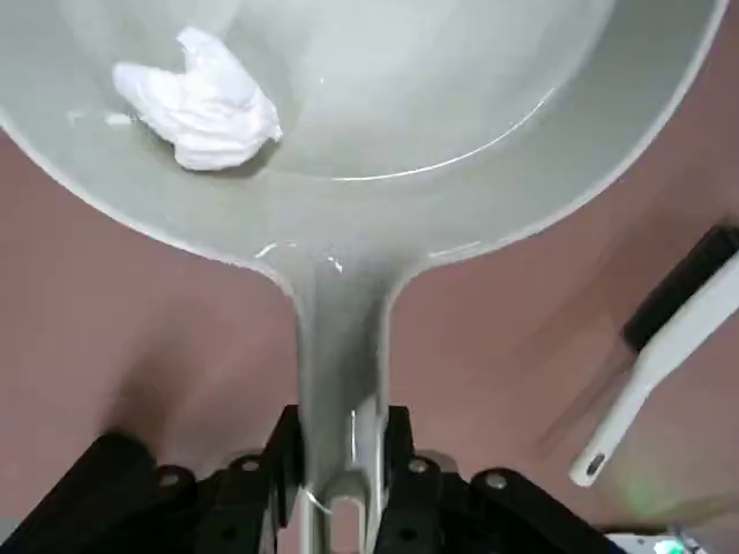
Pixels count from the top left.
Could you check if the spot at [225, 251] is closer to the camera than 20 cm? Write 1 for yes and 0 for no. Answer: 1
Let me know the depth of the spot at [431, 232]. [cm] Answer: 15.6 cm
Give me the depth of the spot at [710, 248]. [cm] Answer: 42.2 cm
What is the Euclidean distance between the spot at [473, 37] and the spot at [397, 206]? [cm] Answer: 6.7 cm
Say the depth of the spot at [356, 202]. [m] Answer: 0.171 m
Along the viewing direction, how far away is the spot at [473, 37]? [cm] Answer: 16.3 cm
